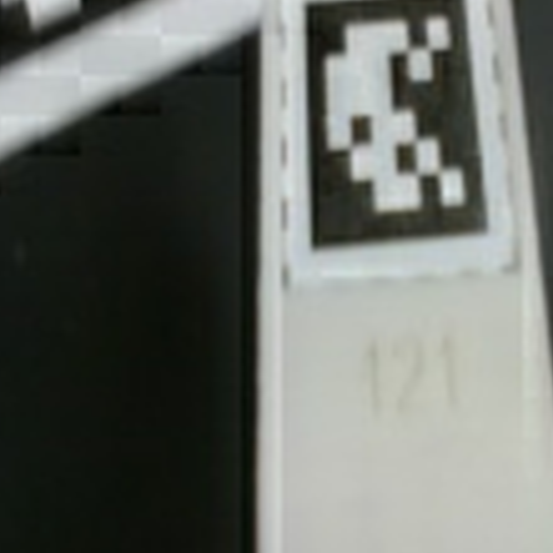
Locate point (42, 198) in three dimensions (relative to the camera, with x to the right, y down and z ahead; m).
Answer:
(-0.055, -0.010, 0.197)

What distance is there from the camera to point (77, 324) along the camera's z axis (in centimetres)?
19.1

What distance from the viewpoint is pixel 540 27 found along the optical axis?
211 mm

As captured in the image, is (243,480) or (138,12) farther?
(138,12)

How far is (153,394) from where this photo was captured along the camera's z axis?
0.615 ft

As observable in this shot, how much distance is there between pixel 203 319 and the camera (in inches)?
7.54

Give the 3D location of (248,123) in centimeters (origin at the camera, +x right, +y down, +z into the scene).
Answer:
(-0.7, -2.2, 20.3)

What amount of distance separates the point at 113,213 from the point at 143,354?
22mm

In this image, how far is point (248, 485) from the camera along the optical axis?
18.3cm

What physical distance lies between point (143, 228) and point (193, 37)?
32mm

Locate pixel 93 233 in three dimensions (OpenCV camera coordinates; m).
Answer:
(-0.043, -0.006, 0.195)

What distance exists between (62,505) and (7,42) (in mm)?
67

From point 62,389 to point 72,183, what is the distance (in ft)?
0.095

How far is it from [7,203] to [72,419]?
0.113 feet

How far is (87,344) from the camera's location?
0.190 meters

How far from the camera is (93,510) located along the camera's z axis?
18.2 cm

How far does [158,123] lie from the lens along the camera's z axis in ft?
0.663

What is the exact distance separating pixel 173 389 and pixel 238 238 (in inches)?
1.02

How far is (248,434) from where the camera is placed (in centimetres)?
18.6
